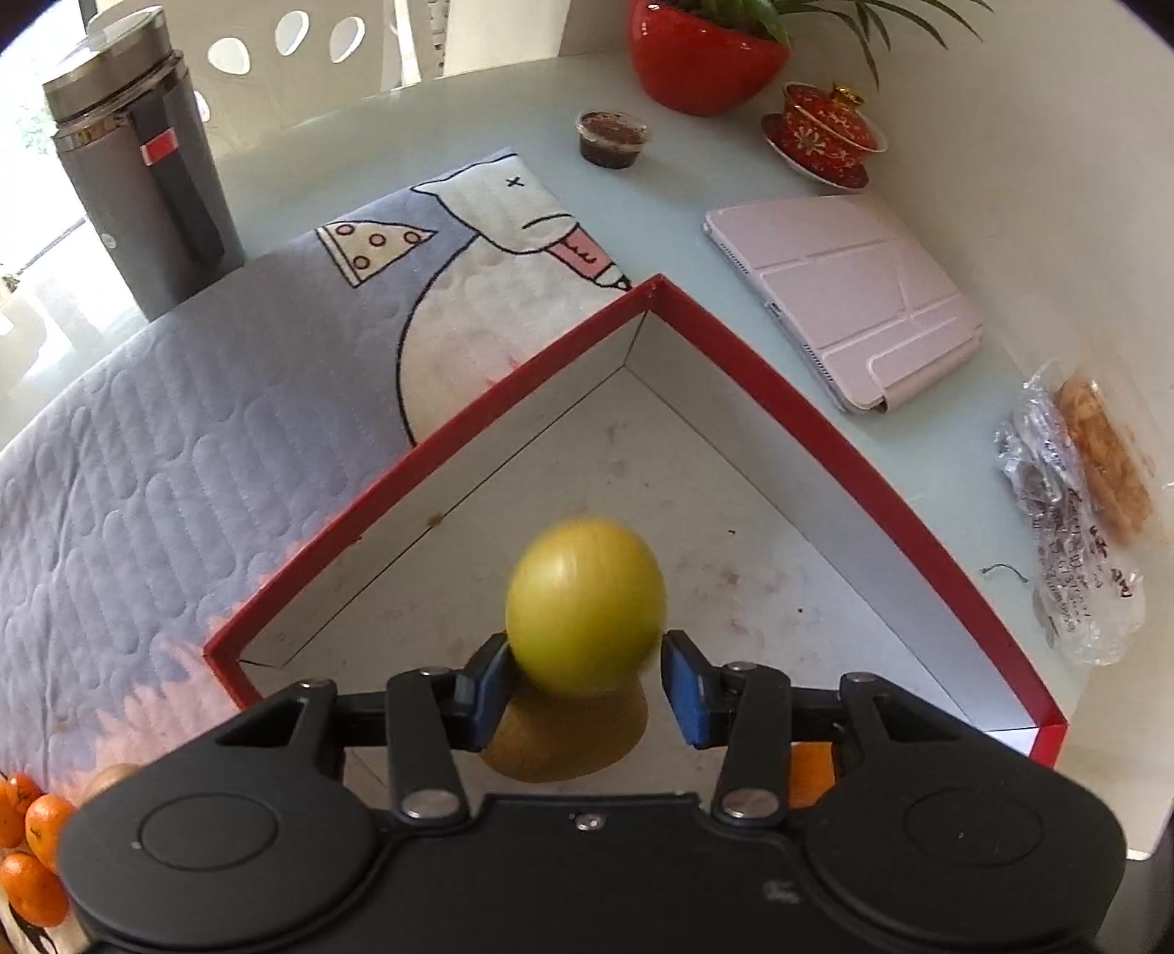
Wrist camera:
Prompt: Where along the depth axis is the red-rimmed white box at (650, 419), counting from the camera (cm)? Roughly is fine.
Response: approximately 26 cm

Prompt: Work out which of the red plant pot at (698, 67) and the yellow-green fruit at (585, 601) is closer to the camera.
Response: the yellow-green fruit

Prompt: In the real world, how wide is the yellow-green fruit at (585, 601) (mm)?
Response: approximately 39 mm

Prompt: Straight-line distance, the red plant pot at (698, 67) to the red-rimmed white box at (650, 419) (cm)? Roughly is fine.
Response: approximately 36 cm

